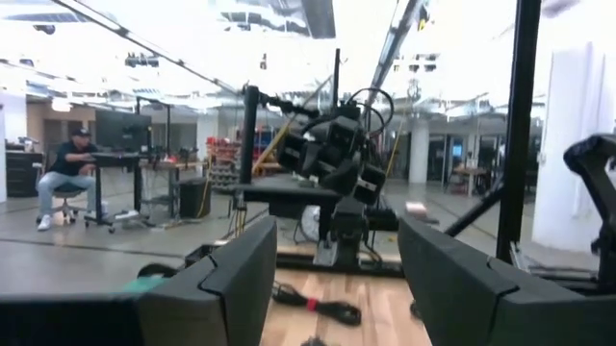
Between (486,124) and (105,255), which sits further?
(486,124)

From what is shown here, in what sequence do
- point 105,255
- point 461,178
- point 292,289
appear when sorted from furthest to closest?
point 461,178
point 105,255
point 292,289

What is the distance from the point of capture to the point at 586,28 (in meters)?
3.145

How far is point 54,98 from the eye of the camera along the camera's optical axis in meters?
4.735

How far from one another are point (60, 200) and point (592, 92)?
20.128ft

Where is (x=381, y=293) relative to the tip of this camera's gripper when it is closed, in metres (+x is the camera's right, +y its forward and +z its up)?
(0.140, 0.545, -0.229)

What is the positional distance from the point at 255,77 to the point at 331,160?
4731 millimetres

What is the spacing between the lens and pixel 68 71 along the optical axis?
4.740 metres

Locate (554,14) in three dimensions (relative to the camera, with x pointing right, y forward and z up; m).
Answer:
(2.661, 3.355, 1.758)

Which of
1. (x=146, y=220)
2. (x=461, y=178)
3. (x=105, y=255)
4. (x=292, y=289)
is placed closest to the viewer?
(x=292, y=289)

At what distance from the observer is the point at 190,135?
494.6 cm

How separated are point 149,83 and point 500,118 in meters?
5.447

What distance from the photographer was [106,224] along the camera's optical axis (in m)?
3.527

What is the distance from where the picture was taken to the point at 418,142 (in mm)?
4886

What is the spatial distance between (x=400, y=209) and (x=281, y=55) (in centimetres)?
402.7

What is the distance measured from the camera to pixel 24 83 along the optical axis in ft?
14.927

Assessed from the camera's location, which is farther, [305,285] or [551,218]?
[551,218]

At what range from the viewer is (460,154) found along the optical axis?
4.848m

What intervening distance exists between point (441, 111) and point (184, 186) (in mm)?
3895

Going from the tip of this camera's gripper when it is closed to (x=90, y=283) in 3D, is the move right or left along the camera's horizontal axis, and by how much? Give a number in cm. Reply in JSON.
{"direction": "left", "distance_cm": 160.5}

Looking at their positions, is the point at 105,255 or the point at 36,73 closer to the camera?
the point at 105,255

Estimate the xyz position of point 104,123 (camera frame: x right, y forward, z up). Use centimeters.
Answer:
(-242.5, 363.2, 62.0)

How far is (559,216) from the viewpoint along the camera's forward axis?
11.003 feet

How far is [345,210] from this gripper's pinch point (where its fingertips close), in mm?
651

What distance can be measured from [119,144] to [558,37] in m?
5.111

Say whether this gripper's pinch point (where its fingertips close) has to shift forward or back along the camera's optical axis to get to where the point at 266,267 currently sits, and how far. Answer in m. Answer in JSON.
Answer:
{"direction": "back", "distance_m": 0.023}

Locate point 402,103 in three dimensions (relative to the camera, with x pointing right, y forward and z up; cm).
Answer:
(146.7, 494.5, 115.9)
